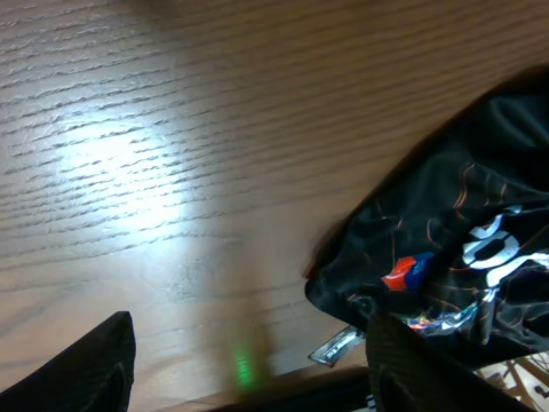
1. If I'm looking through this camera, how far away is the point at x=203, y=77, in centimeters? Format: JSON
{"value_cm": 14.6}
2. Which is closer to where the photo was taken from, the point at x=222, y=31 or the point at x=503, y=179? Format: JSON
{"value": "point at x=222, y=31"}
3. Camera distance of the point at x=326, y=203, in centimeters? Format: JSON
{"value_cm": 20.5}
